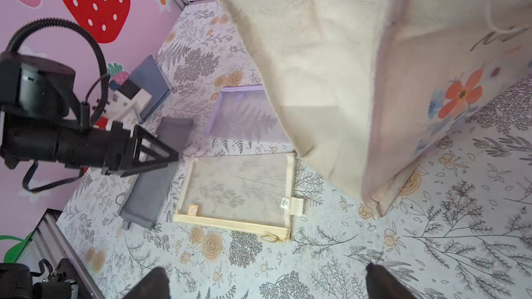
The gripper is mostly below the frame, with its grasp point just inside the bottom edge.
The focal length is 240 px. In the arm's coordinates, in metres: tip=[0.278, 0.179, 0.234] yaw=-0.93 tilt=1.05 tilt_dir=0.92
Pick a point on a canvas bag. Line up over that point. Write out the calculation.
Canvas bag: at (380, 52)
Going straight down, the gripper lands at: (351, 290)
Offset right in the picture ≈ 0.066 m
Offset up in the picture ≈ 0.110 m
Picture right, in the arm's axes = (cos(yaw), sin(yaw)) = (cos(-0.93), sin(-0.93)) = (0.598, -0.802)
Picture up, in the arm's axes = (-sin(yaw), cos(yaw)) = (0.802, 0.598)
Move = offset right × picture right + offset up × picture up = 0.066 × (0.598, -0.802) + 0.110 × (0.802, 0.598) = (0.128, 0.013) m
Target = tip + move = (0.278, 0.179) + (0.128, 0.013) = (0.406, 0.192) m
Length of the move = √(0.128² + 0.013²) = 0.129 m
Lined up before moving (within 0.02 m)? 0.129 ≥ 0.02, so no
